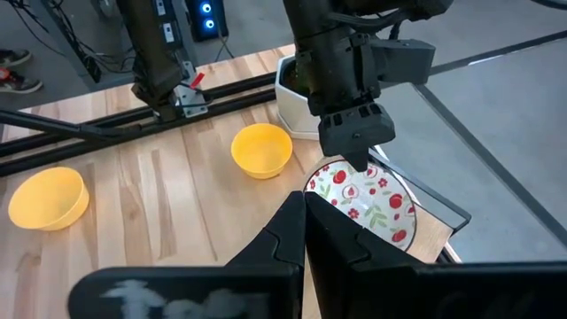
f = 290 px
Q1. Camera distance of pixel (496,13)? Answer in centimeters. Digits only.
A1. 251

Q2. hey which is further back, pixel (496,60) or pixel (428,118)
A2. pixel (496,60)

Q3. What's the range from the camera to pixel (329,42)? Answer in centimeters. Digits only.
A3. 24

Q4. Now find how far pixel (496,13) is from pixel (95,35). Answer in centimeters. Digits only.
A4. 333

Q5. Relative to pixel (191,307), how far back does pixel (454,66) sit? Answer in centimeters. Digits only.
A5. 208

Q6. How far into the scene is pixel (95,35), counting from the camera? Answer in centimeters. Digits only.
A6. 215

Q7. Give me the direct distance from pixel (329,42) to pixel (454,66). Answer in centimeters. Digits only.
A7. 233

